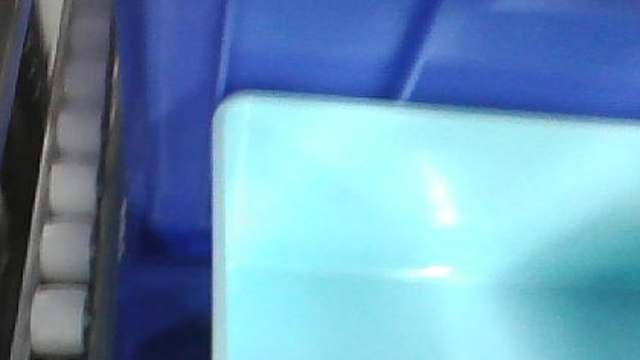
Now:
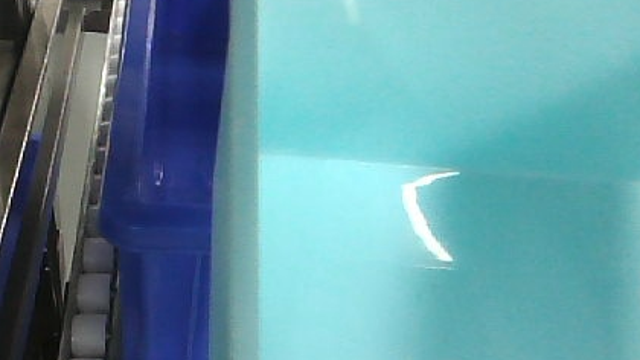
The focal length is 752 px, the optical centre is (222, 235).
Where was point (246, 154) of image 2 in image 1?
moved
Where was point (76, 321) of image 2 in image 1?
[44, 111]
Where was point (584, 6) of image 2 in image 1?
out of view
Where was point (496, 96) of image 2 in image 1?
out of view
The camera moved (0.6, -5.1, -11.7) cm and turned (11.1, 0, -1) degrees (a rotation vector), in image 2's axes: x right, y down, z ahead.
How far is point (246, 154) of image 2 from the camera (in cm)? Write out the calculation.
Match in image 1: it moved, so can't triangulate
Depth ≈ 11.4 cm
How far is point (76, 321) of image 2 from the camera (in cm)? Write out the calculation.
Match in image 1: (44, 111)
Lens distortion: small
Corrected for the turn = (44, 111) rotated by (-11.1, 0, 1) degrees = (47, 255)
Disparity in y = 255 - 321 = -66 px
Pixels from centre = 255 - 235 = 20 px
Depth = (focal length * move down - pixels from centre * move ahead) / disparity = (752 * (-5.1) - 20 * (-11.7)) / (-66) = (-3835.2 - (-234)) / (-66) = -3601.2 / (-66) = 54.6 cm
